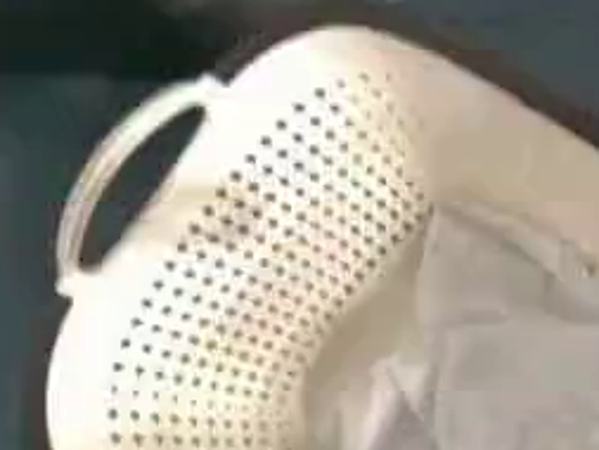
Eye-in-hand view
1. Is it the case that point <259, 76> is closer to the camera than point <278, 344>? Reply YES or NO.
YES.
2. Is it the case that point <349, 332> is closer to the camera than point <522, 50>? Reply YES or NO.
YES.
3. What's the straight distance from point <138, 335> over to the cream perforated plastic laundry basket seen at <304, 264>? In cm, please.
Approx. 10.8 centimeters.
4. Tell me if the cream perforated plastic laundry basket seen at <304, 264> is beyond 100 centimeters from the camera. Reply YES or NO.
NO.
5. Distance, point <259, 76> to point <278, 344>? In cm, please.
Approx. 17.1 centimeters.
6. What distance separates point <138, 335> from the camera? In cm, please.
Approx. 43.2 centimeters.
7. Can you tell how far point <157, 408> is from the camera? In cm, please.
Approx. 44.2 centimeters.
